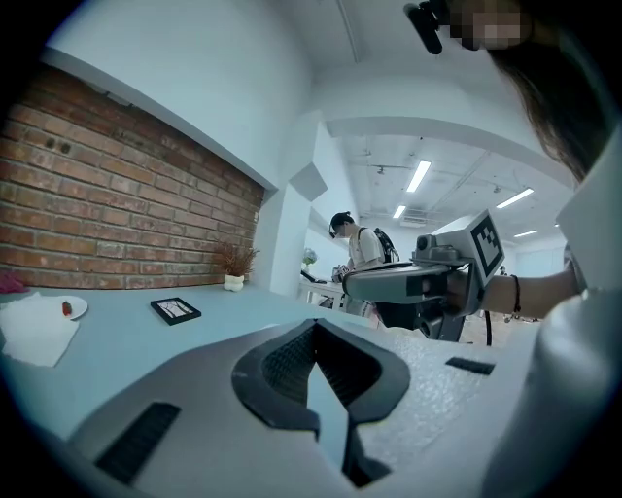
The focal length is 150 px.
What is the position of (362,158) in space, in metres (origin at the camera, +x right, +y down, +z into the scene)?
(0.971, -1.729, 2.490)

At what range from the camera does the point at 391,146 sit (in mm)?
2051

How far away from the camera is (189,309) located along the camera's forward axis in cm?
37.8

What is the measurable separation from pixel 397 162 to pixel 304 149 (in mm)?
2448

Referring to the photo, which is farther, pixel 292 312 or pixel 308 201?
pixel 308 201

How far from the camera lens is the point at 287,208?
0.99 meters

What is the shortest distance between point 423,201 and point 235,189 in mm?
4611

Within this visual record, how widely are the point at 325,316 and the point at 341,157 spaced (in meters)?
2.61

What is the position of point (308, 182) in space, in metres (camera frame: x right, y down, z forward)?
(-0.029, -0.499, 1.061)

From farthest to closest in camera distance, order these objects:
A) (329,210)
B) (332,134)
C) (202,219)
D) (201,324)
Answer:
(329,210), (332,134), (202,219), (201,324)

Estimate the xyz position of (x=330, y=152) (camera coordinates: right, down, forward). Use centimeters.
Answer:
(16.9, -87.6, 120.2)

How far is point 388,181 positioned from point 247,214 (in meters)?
3.33

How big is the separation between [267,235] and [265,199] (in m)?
0.27

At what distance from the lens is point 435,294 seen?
122 millimetres

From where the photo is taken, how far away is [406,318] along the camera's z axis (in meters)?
0.15

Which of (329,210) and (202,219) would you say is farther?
(329,210)

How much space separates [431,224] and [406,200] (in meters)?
1.44

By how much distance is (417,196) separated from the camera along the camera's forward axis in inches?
131.60

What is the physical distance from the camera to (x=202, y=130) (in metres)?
0.42

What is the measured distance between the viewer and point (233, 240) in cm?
83.7

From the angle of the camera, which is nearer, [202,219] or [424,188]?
[202,219]

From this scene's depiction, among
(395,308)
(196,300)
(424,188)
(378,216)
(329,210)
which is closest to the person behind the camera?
(395,308)

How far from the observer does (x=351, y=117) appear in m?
0.93
